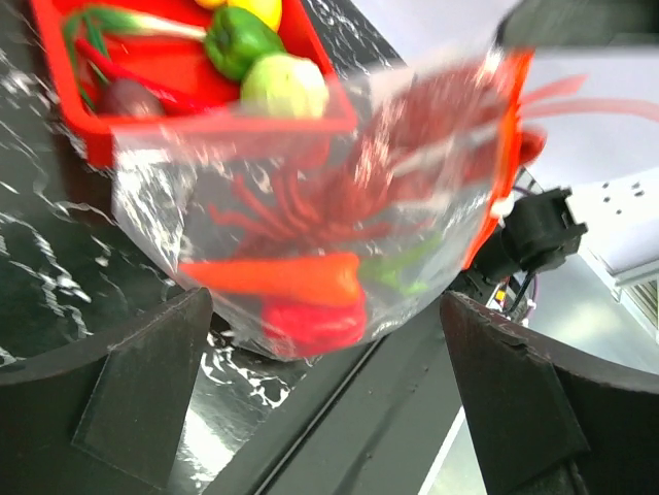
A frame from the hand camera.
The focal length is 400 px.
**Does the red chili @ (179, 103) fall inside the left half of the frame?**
Yes.

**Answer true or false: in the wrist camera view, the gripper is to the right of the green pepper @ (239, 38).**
True.

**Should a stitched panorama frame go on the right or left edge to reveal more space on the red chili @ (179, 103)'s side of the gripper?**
Left.

